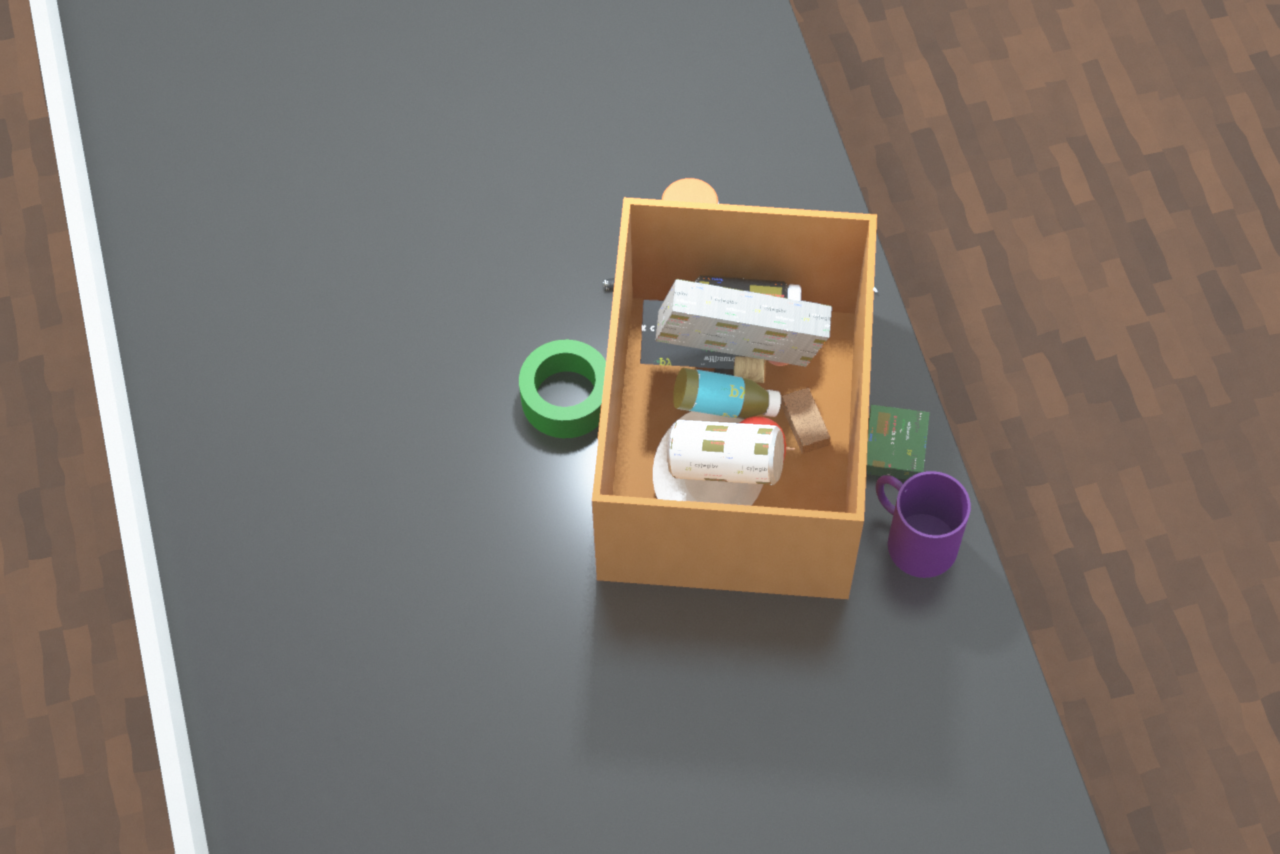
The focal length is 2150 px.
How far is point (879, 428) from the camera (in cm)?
262.7
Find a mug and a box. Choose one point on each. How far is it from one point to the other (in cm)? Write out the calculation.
Mug: pixel (925, 522), depth ≈ 259.2 cm
Box: pixel (743, 323), depth ≈ 242.5 cm
Gap across the image ≈ 32.5 cm
Depth gap = 259.2 − 242.5 = 16.7 cm
Straight-line distance = √(gap across the image² + depth gap²) = √(32.5² + 16.7²) = 36.5 cm
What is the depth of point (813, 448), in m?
2.633
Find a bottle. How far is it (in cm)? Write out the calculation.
Position in the image: (723, 395)
Edges: (674, 387), (779, 404)
Size in the image = √((779 − 674)² + (404 − 387)²) = 106 px
Physical size ≈ 12.7 cm
Depth = focal length × physical size / size in the image = 2150 × 12.7 / 106 = 257.6 cm
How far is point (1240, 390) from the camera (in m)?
3.438
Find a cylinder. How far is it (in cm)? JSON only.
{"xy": [750, 368], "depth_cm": 251.5}
